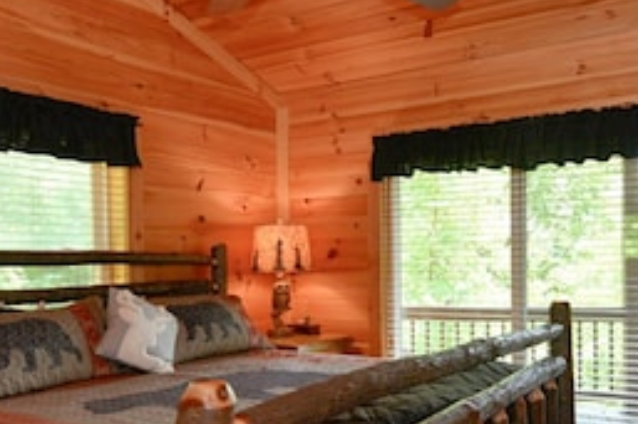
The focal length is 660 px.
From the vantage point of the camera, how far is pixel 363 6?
3.72 meters

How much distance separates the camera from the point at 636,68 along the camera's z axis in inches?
130

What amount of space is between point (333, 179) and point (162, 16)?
4.62 feet

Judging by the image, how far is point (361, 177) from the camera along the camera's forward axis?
4.39 metres

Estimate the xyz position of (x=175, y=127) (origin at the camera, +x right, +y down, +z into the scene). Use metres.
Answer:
(-0.79, -0.47, 4.05)

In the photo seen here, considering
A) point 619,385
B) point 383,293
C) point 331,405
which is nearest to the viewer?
point 331,405

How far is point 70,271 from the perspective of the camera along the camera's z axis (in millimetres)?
3549

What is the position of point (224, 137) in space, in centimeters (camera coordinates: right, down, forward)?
(-55, -45, 434)

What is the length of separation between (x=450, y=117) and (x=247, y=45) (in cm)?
133

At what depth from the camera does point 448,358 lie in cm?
177

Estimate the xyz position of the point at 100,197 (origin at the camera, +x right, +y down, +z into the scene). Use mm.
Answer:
(-1119, -57, 3731)

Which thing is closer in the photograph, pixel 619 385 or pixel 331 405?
pixel 331 405

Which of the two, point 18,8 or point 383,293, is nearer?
point 18,8

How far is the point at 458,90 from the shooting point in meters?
3.95

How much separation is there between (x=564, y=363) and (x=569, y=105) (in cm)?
156

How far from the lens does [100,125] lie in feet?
11.8

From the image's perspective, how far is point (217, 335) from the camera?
327 cm

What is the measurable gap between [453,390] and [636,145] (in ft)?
6.04

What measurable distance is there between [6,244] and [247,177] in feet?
5.14

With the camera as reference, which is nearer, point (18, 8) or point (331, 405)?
point (331, 405)

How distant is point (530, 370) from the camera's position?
232 cm

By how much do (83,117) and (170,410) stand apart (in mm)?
1885

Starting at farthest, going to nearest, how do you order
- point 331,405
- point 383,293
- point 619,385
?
point 383,293 → point 619,385 → point 331,405
